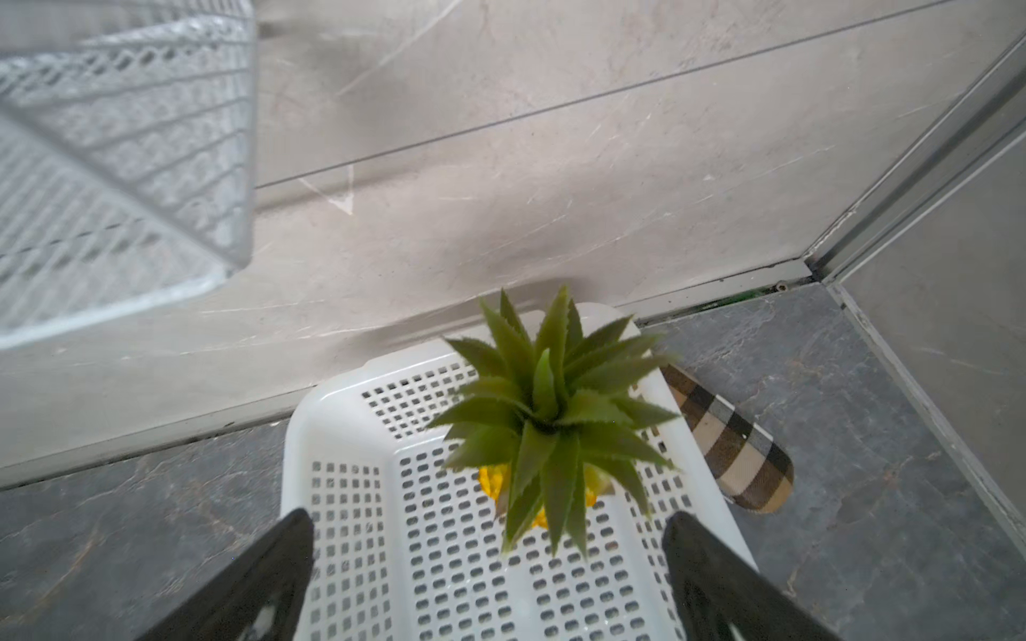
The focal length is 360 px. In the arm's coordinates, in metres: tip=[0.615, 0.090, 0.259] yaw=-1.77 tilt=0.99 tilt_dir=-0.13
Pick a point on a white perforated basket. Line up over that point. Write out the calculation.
White perforated basket: pixel (414, 575)
Spot straight below the gripper: (526, 539)
Offset right in the image ≈ -0.095 m
Offset up in the image ≈ -0.025 m
Image right, in the arm's axes = (cos(yaw), sin(yaw)) = (cos(-1.77), sin(-1.77)) = (-0.198, -0.980)
Image up, in the arm's axes = (-sin(yaw), cos(yaw)) = (0.980, -0.198)
Move = offset right × image right + offset up × image up = -0.095 × (-0.198, -0.980) + (-0.025) × (0.980, -0.198) = (-0.006, 0.098) m
New position = tip + move = (0.615, 0.090) + (-0.006, 0.098) = (0.609, 0.188) m
Length of the move = √((-0.006)² + 0.098²) = 0.098 m
Lined up before moving (within 0.02 m)? 0.098 ≥ 0.02, so no
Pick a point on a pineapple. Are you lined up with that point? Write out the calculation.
Pineapple: pixel (546, 421)
Spot straight below the gripper: (526, 539)
Offset right in the image ≈ 0.016 m
Offset up in the image ≈ 0.036 m
Image right, in the arm's axes = (cos(yaw), sin(yaw)) = (cos(-1.77), sin(-1.77)) = (-0.198, -0.980)
Image up, in the arm's axes = (-sin(yaw), cos(yaw)) = (0.980, -0.198)
Move = offset right × image right + offset up × image up = 0.016 × (-0.198, -0.980) + 0.036 × (0.980, -0.198) = (0.032, -0.023) m
New position = tip + move = (0.615, 0.090) + (0.032, -0.023) = (0.647, 0.067) m
Length of the move = √(0.032² + (-0.023)²) = 0.039 m
Lined up (within 0.02 m)? 0.039 ≥ 0.02, so no
